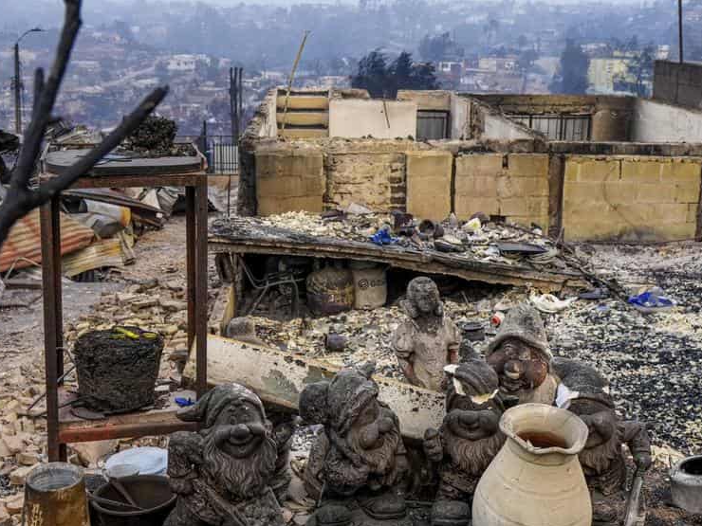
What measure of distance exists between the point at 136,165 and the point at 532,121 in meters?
18.4

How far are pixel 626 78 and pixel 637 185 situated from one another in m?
49.5

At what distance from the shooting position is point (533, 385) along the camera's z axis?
17.8 feet

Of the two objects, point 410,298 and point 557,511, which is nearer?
point 557,511

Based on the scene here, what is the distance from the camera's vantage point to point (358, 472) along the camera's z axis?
491cm

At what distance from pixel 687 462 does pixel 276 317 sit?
18.6ft

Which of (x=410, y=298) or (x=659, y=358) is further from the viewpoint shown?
(x=659, y=358)

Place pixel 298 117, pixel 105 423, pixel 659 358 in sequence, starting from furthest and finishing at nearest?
pixel 298 117 > pixel 659 358 > pixel 105 423

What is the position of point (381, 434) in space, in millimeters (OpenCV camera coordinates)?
(182, 1007, 4983)

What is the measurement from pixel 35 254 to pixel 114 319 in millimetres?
2899

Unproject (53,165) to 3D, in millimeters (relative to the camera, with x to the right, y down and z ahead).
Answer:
(-1758, -579, 5109)

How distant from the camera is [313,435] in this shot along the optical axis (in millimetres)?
6662

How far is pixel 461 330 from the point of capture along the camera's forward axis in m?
9.58

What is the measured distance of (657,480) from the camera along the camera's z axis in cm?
597

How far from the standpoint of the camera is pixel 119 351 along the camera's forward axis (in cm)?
527

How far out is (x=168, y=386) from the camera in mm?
5897

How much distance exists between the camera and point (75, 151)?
612 centimetres

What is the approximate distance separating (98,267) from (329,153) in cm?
398

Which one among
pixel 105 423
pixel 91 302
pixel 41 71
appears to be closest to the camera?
pixel 41 71

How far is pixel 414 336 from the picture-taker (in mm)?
6564

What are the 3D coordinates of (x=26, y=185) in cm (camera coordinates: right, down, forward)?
(-60, -14, 159)

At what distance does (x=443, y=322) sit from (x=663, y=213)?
7.65m

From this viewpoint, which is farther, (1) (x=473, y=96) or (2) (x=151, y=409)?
(1) (x=473, y=96)
